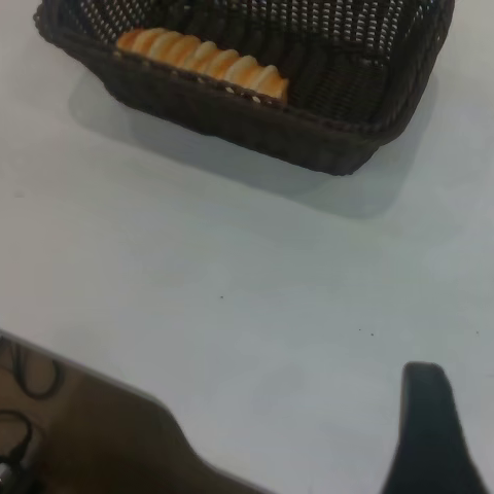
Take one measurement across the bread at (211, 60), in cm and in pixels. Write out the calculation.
Real size ≈ 15.4 cm
Edges: (125, 33), (288, 84)
Size in pixels = √((288 - 125)² + (84 - 33)²) = 171 px
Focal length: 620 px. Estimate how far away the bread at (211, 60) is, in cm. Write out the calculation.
Distance from the camera = focal length × real size / size in pixels = 620 × 15.4 / 171 = 55.8 cm
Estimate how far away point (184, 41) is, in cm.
55.2
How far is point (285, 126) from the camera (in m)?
0.45
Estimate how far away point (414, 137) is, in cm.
56.2
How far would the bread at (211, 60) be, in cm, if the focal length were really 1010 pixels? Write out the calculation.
Distance from the camera = focal length × real size / size in pixels = 1010 × 15.4 / 171 = 91.0 cm
